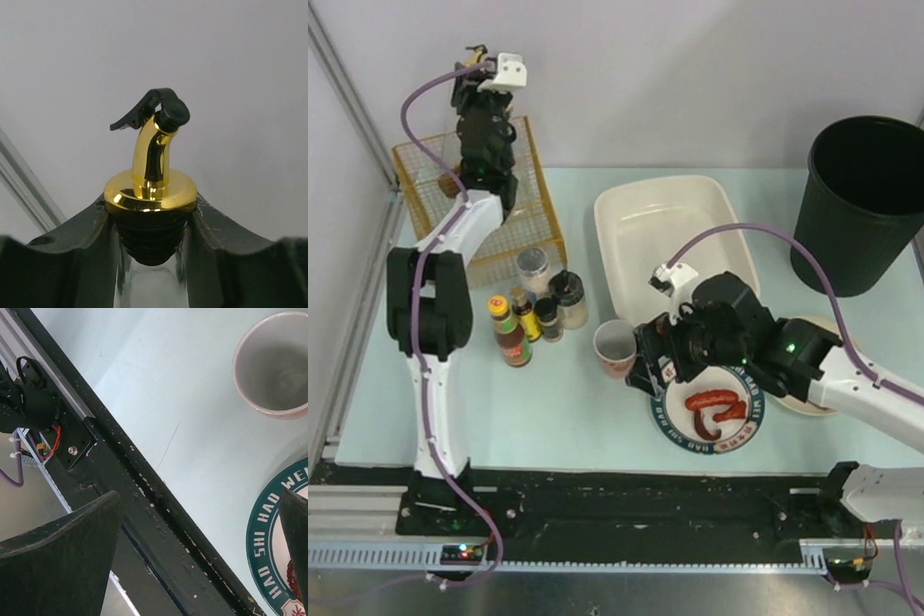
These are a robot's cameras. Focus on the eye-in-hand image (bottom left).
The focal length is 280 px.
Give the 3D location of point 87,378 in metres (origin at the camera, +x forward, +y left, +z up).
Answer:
(0.449, 0.100, 0.129)

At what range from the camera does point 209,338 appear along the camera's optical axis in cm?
34.2

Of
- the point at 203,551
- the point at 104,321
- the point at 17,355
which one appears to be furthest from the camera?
the point at 17,355

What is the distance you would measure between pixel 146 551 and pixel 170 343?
0.28m

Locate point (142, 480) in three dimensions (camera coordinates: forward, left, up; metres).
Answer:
(0.400, 0.014, -0.026)

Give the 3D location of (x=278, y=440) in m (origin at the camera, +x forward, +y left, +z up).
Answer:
(0.295, -0.141, 0.025)

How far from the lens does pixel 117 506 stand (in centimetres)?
14.2

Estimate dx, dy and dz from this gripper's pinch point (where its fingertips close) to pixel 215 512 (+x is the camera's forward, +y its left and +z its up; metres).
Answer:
(0.188, -0.052, -0.046)

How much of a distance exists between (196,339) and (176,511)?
228 mm

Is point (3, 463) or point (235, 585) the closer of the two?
point (235, 585)

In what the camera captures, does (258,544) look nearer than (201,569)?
Yes

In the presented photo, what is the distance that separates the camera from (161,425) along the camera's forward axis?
1.239ft

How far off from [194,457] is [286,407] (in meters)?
0.13

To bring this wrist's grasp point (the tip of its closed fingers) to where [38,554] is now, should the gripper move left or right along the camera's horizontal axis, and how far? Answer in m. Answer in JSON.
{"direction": "left", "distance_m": 0.055}

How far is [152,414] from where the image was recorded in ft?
1.26

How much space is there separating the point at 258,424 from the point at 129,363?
20.7 centimetres

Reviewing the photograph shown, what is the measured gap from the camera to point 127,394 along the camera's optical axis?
0.41 meters

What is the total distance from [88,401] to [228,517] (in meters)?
0.28

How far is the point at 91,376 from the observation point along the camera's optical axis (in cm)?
44.5

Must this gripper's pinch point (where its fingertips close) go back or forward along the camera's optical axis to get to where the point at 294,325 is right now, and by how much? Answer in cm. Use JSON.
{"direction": "forward", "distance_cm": 5.9}

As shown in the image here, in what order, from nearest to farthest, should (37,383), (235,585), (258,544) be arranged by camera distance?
(258,544), (235,585), (37,383)

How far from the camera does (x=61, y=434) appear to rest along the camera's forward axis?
0.46 meters

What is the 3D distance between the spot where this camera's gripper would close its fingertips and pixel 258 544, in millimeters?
184

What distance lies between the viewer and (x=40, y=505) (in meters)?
0.50

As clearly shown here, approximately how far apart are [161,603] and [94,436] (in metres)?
0.26

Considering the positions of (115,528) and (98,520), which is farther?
(115,528)

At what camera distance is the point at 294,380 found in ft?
0.92
